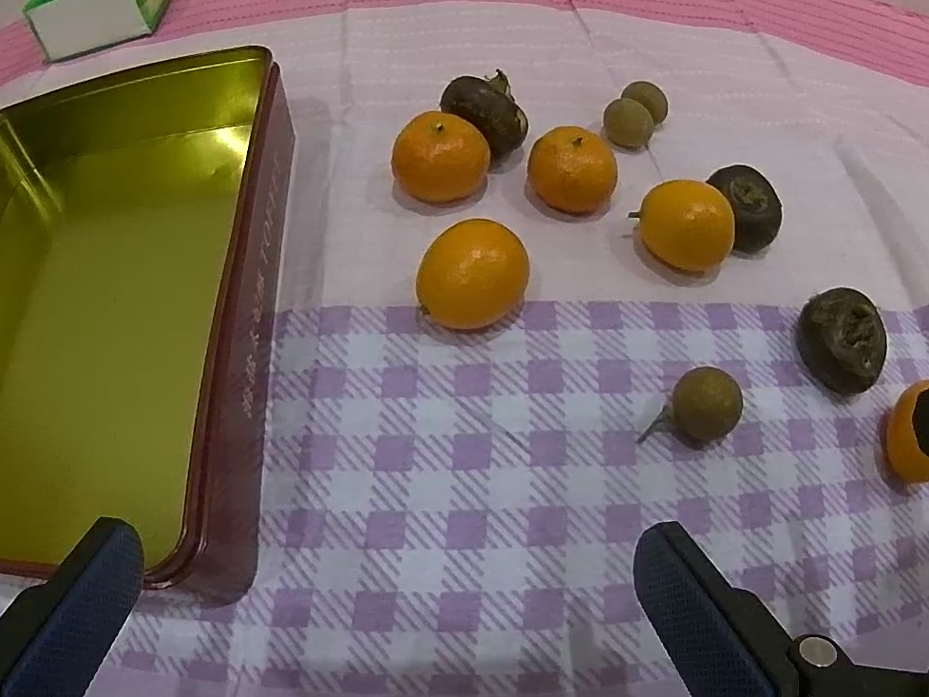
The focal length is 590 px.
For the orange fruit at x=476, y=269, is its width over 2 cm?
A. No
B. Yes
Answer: B
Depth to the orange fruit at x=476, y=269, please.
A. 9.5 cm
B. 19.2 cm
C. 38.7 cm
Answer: B
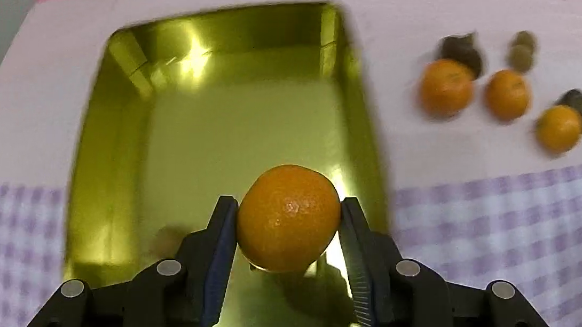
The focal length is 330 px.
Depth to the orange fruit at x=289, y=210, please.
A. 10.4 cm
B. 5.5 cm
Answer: A
